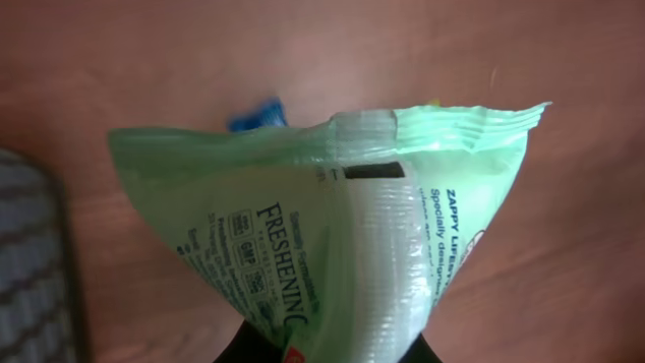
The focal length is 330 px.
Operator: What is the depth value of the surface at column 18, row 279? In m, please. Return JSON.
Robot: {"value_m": 0.256}
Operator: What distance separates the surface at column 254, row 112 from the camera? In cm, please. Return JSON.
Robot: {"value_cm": 35.0}
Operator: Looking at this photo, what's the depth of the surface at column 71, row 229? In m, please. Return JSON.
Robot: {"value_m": 0.339}
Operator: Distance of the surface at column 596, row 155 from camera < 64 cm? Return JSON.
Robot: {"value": true}
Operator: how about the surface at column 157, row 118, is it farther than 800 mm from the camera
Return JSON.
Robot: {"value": false}
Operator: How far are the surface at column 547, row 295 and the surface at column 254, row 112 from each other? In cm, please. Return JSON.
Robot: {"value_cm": 43.0}
